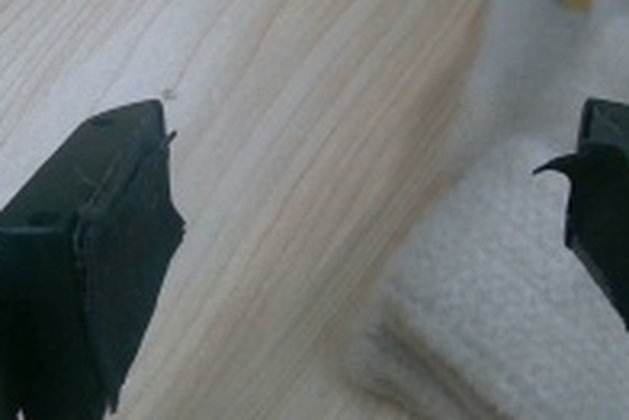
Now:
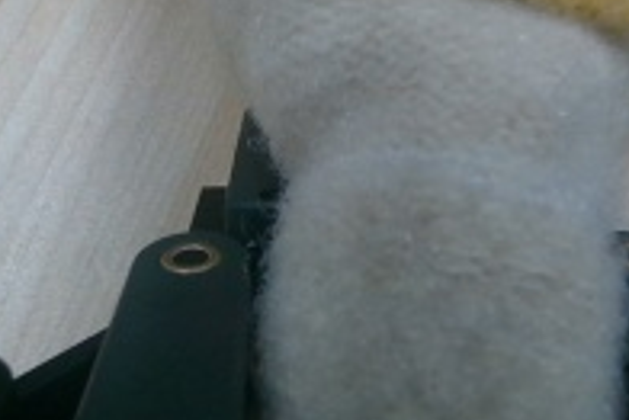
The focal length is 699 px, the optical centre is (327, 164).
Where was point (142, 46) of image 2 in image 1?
[446, 49]
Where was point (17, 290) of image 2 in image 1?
[352, 172]
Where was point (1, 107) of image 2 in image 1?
[355, 59]
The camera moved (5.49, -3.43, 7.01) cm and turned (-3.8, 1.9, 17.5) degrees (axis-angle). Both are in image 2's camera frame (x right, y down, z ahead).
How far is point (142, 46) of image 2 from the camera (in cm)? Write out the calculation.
Match in image 1: (446, 49)
Lens distortion: small
Without the rotation = (446, 49) rotated by (3.8, -1.9, -17.5) degrees = (377, -25)
Parallax in x = 377 − 142 = 235 px
Pixels from centre = 377 − 327 = 50 px
Depth = (focal length × move right − pixels from centre × move ahead) / parallax = (699 × 5.49 − 50 × 7.01) / 235 = (3837.51 − 350.5) / 235 = 3487.01 / 235 = 14.8 cm
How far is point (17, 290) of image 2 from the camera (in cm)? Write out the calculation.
Match in image 1: (352, 172)
Lens distortion: small
Without the rotation = (352, 172) rotated by (3.8, -1.9, -17.5) degrees = (323, 122)
Parallax in x = 323 − 17 = 306 px
Pixels from centre = 323 − 327 = -4 px
Depth = (focal length × move right − pixels from centre × move ahead) / parallax = (699 × 5.49 − (-4) × 7.01) / 306 = (3837.51 − (-28.04)) / 306 = 3865.55 / 306 = 12.6 cm
